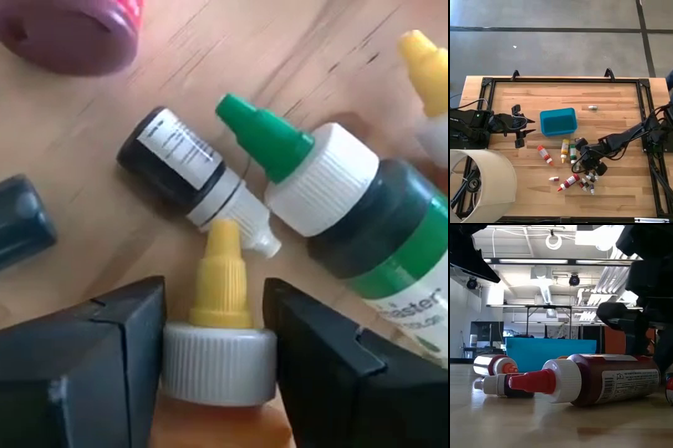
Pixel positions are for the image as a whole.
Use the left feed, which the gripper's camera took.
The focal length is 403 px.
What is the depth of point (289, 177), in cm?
9.0
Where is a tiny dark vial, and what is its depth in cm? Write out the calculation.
Location: (186, 162)
Opposite edges: (135, 129), (280, 247)
Apparent span = √((280 - 135)² + (247 - 129)²) = 187 px
Real span ≈ 4.6 cm
Depth = focal length × real span / apparent span = 403 × 4.6 / 187 = 9.9 cm
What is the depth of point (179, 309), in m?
0.107
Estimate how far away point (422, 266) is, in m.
0.089
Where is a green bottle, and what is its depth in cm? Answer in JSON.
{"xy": [386, 243], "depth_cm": 8.9}
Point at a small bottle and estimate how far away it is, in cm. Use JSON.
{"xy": [218, 335], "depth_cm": 8.0}
